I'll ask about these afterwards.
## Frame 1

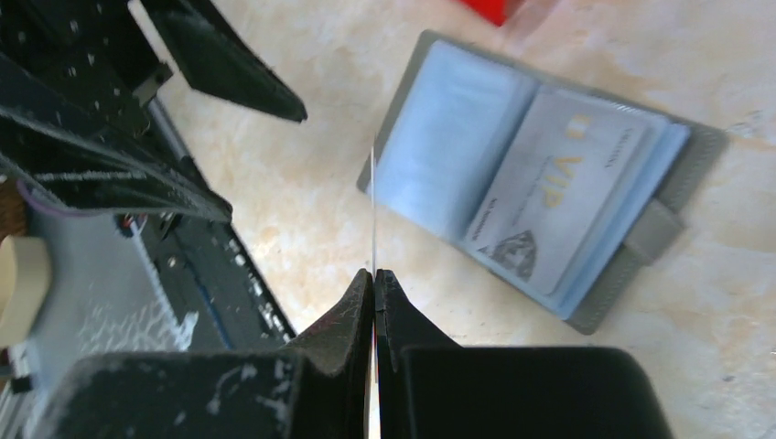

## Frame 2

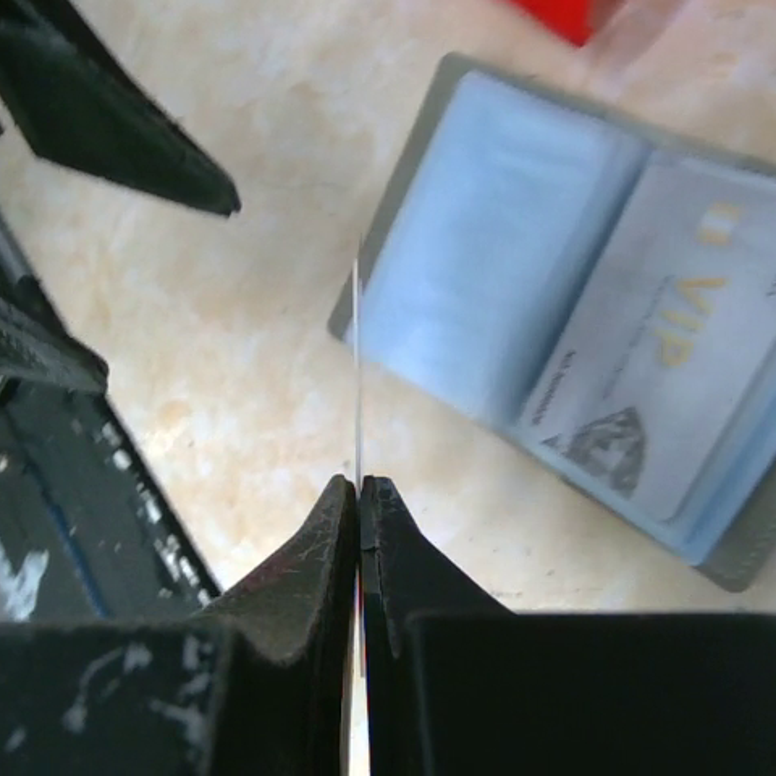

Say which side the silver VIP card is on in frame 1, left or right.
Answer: Right.
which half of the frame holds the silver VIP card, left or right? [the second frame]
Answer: Right.
